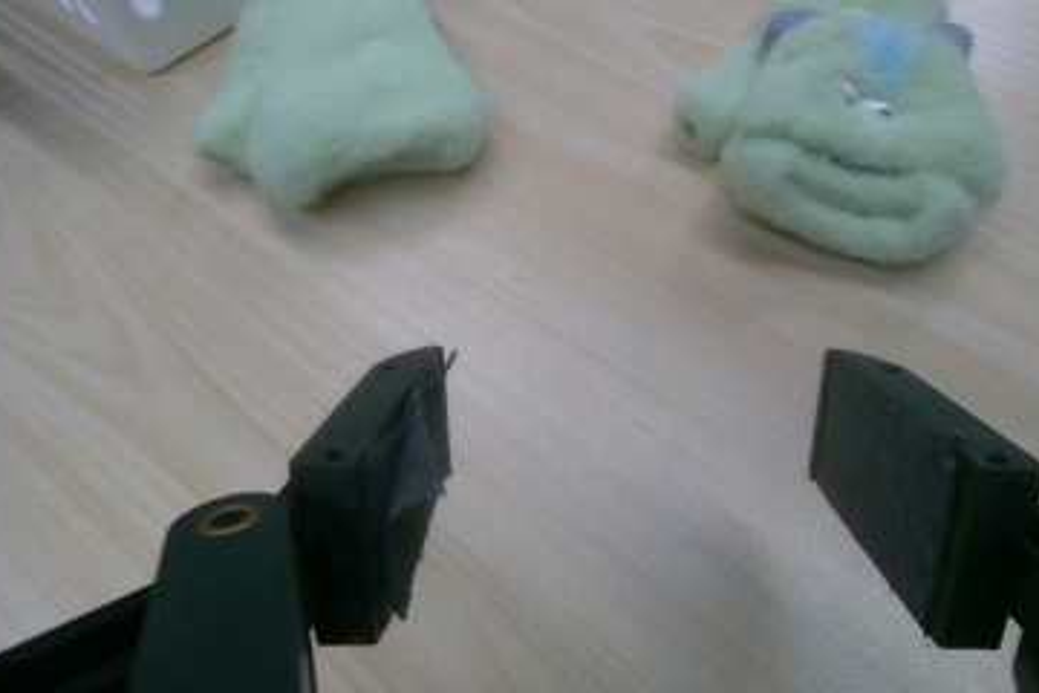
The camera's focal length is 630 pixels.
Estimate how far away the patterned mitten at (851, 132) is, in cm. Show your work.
Actual size ~ 8.2 cm
Endpoints: (679, 132), (997, 132)
Apparent size = 997 - 679 = 318 px
Depth = focal length * actual size / apparent size = 630 * 8.2 / 318 = 16.2 cm
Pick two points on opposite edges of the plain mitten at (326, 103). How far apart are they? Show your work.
Actual size ~ 8.8 cm
Endpoints: (206, 103), (486, 103)
Apparent size = 486 - 206 = 280 px
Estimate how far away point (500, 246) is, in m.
0.175
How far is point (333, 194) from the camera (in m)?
0.189
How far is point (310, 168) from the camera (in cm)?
17.5
